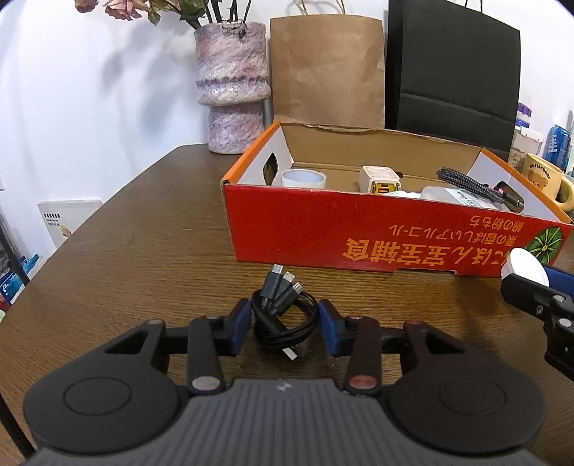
The spot at pixel (x=103, y=264) — depth? (Unit: centimeters) Number only.
21.9

How distant is the spot at pixel (x=219, y=118) from the spot at pixel (x=182, y=366)? (Unit: centimeters) Number only.
41.2

For this image, is the spot at pixel (x=182, y=366) less than 30 cm away from the camera? True or false?
true

